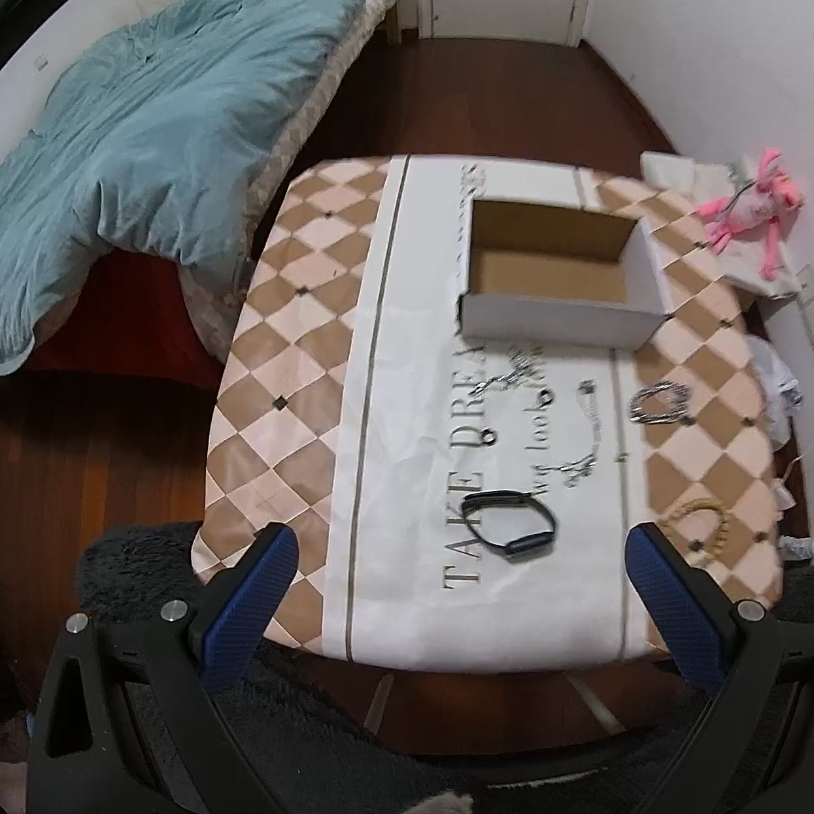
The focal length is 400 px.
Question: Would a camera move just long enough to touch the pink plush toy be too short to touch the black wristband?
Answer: no

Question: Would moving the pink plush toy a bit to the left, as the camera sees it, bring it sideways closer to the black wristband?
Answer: yes

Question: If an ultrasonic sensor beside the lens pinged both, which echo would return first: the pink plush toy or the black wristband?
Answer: the black wristband

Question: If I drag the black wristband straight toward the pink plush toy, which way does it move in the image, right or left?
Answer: right

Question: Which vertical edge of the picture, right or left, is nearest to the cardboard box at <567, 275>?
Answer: right

